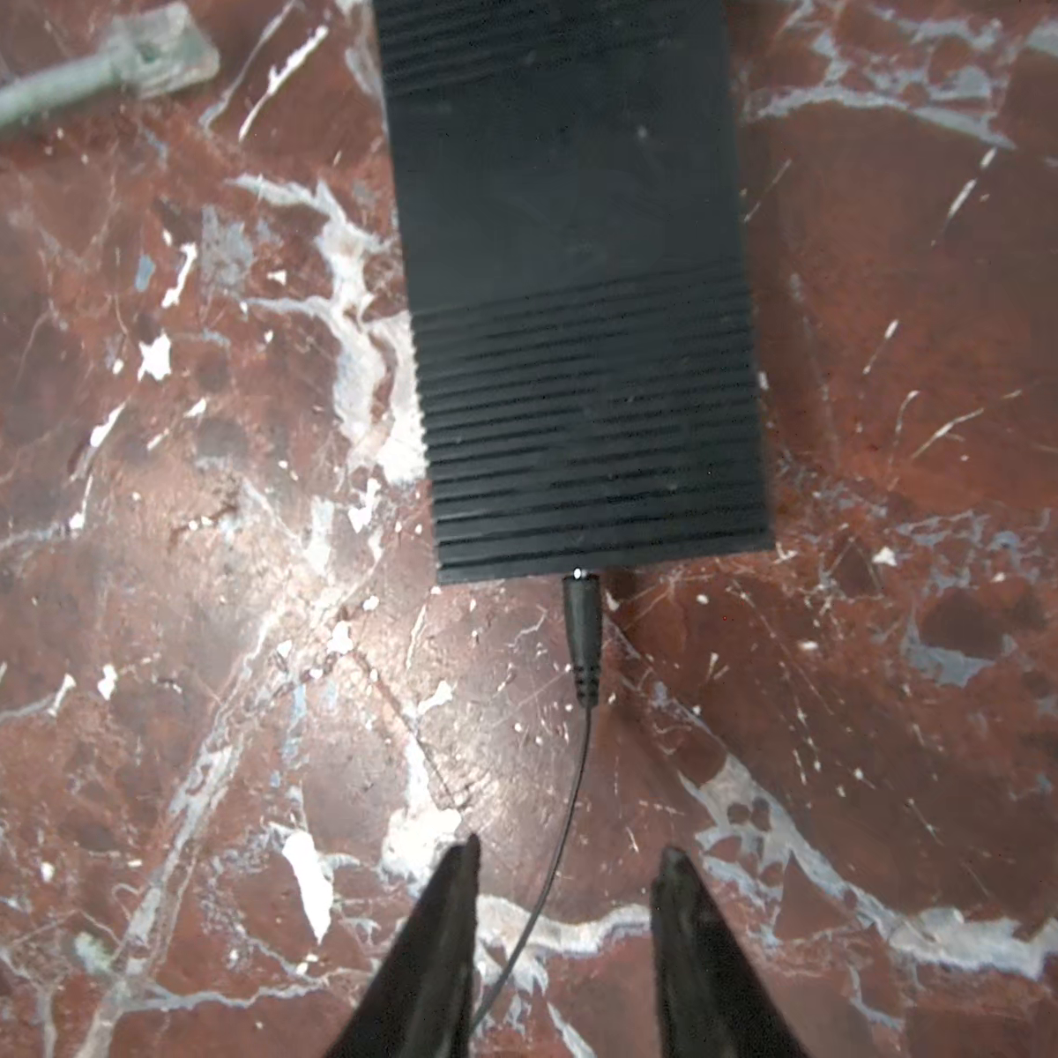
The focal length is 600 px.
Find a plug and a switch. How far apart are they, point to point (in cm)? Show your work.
Plug: pixel (581, 631), depth ≈ 12.7 cm
Switch: pixel (575, 274), depth ≈ 11.3 cm
Difference across the image ≈ 6.5 cm
Depth difference = 12.7 - 11.3 = 1.4 cm
Total distance = √(difference across the image² + depth difference²) = √(6.5² + 1.4²) = 6.6 cm
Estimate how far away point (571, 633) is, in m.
0.127
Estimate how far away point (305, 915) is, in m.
0.157
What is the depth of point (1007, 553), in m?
0.130
